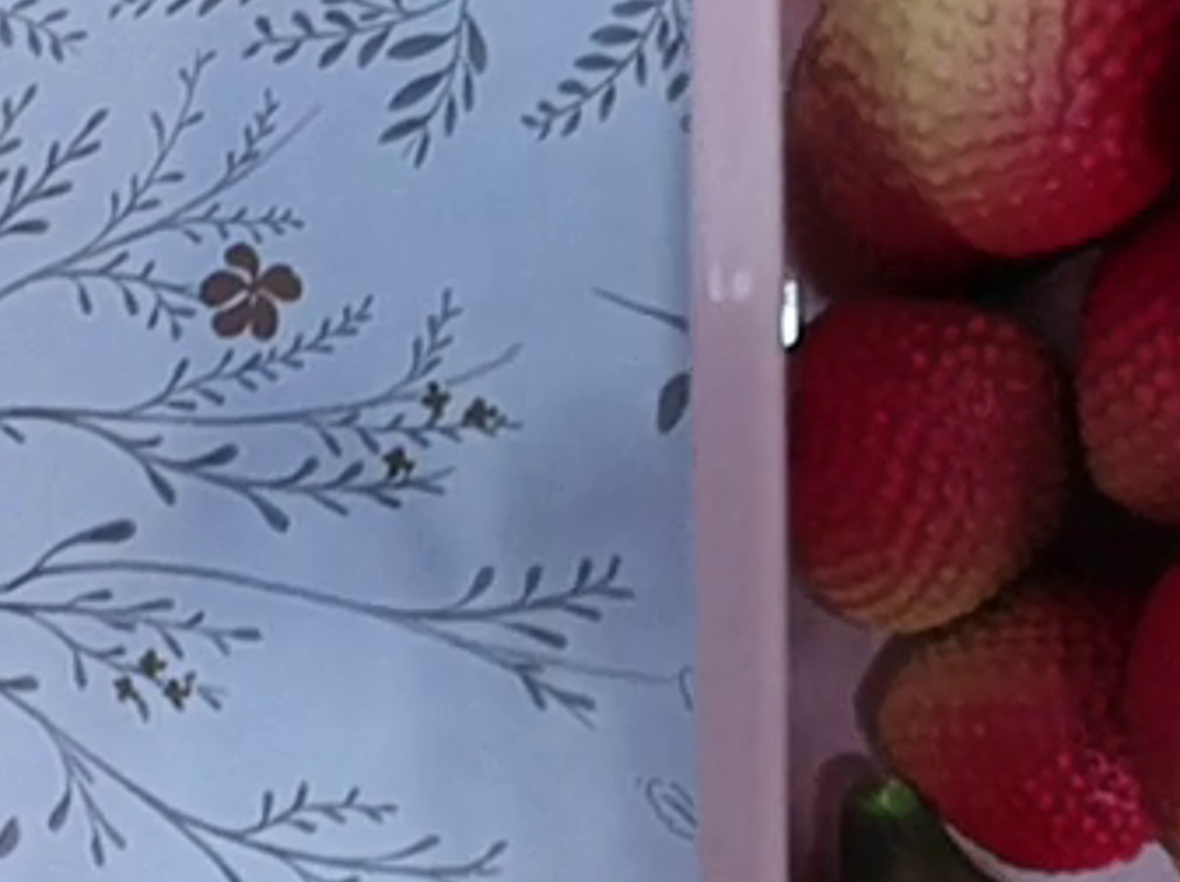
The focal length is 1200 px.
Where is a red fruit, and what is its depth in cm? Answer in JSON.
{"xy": [926, 404], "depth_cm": 11.8}
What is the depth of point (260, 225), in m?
0.160
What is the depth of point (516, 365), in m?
0.161
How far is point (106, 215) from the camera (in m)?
0.160
